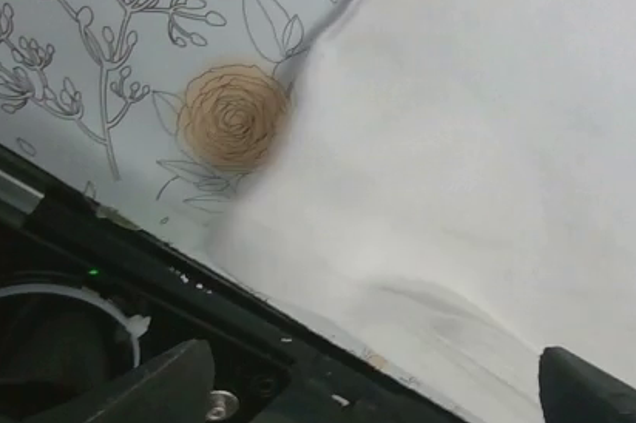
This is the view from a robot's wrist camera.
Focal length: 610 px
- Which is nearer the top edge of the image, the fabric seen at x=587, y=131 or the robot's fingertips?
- The fabric seen at x=587, y=131 is nearer the top of the image than the robot's fingertips.
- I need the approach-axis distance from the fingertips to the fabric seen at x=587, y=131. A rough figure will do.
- It's 0.12 metres.
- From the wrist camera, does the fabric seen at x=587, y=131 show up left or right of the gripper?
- I'm going with right.
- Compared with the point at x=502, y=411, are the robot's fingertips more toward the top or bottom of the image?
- The robot's fingertips are nearer the top of the image than the point at x=502, y=411.
